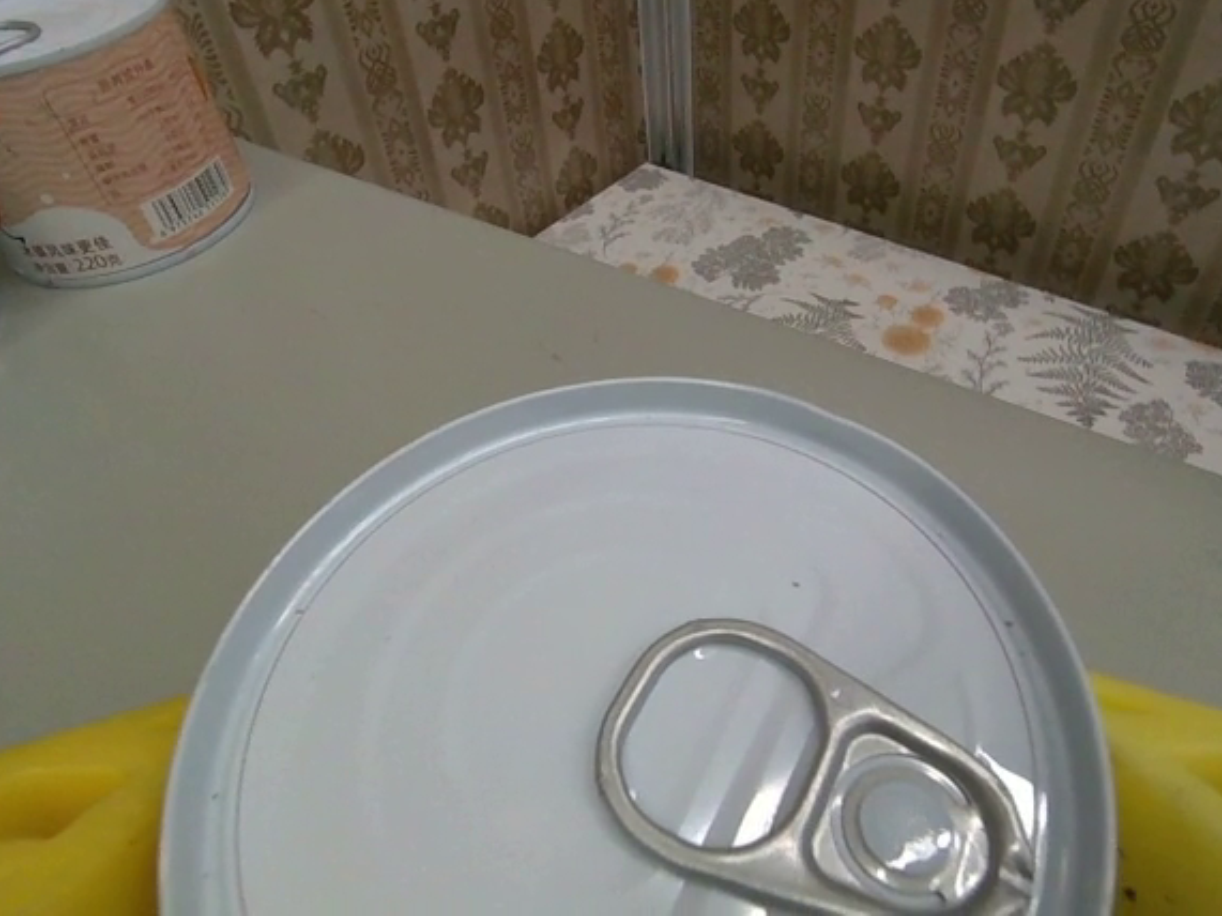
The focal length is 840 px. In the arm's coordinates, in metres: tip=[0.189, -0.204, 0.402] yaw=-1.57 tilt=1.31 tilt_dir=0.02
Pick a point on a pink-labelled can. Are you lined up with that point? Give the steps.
Pink-labelled can: at (88, 146)
Going straight down, the gripper lands at: (646, 708)
Offset right in the image ≈ -0.142 m
Offset up in the image ≈ 0.157 m
Image right, in the arm's axes = (cos(yaw), sin(yaw)) = (cos(-1.57), sin(-1.57)) = (0.001, -1.000)
Image up, in the arm's axes = (-sin(yaw), cos(yaw)) = (1.000, 0.001)
Move = offset right * image right + offset up * image up = -0.142 * (0.001, -1.000) + 0.157 * (1.000, 0.001) = (0.157, 0.142) m
Goal = tip + move = (0.189, -0.204) + (0.157, 0.142) = (0.346, -0.062) m
Distance to move = sqrt(0.157^2 + 0.142^2) = 0.212 m
Lined up (within 0.02 m)? 0.212 >= 0.02, so no
